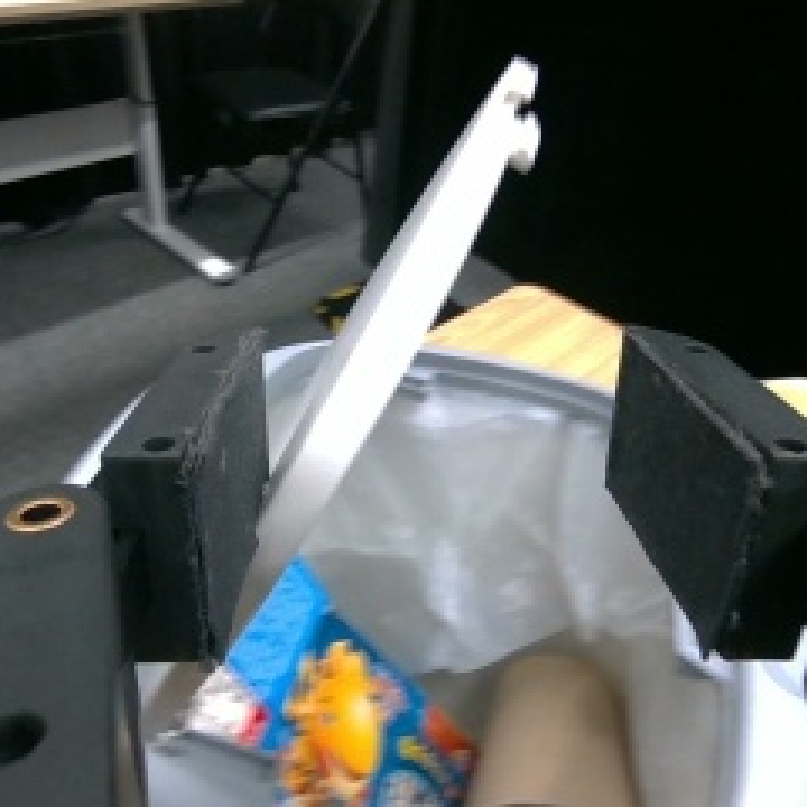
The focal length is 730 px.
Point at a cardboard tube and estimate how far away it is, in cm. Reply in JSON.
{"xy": [553, 758], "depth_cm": 27.7}
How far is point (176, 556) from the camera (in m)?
0.077
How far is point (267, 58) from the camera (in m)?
2.427
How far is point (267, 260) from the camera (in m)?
2.173
